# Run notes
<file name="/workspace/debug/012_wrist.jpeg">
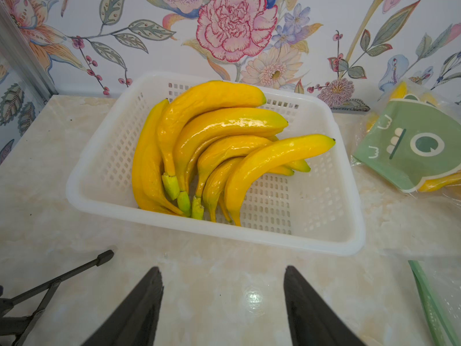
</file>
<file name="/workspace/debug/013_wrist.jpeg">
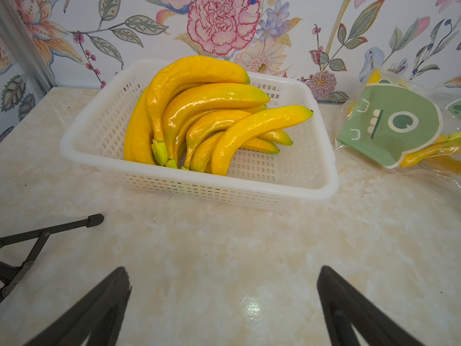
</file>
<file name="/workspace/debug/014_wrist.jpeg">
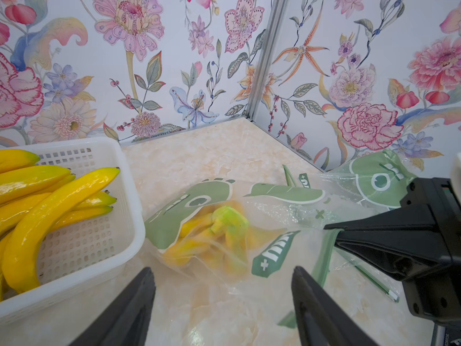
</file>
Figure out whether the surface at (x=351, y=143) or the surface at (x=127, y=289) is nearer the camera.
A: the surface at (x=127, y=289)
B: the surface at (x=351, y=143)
A: the surface at (x=127, y=289)
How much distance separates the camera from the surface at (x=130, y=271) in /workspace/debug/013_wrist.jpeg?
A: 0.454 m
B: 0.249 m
B: 0.249 m
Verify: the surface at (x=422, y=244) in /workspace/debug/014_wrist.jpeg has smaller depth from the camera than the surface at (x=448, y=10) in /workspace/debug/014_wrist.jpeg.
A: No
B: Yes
B: Yes
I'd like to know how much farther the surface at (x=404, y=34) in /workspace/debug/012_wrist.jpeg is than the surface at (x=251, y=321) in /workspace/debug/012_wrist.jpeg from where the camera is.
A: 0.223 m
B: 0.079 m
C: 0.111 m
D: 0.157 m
D: 0.157 m
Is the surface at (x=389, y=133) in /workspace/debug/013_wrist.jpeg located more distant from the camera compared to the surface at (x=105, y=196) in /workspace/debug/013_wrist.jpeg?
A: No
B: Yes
B: Yes
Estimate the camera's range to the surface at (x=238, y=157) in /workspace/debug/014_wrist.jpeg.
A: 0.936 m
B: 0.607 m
B: 0.607 m
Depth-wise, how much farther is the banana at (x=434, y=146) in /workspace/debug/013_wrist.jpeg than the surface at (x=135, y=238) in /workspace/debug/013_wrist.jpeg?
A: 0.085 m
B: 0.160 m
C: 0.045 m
A: 0.085 m
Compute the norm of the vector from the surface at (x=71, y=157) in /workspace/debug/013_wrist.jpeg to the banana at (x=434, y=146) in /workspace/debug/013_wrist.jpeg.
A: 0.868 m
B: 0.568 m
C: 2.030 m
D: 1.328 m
B: 0.568 m
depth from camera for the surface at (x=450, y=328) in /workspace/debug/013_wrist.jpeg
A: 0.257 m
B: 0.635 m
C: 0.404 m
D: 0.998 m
A: 0.257 m
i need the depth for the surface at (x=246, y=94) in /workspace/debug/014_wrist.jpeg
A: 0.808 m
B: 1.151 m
A: 0.808 m
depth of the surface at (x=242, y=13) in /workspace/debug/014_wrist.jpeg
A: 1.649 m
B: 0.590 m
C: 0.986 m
B: 0.590 m
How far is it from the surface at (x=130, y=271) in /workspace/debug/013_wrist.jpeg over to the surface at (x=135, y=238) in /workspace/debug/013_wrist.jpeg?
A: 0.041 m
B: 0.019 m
A: 0.041 m
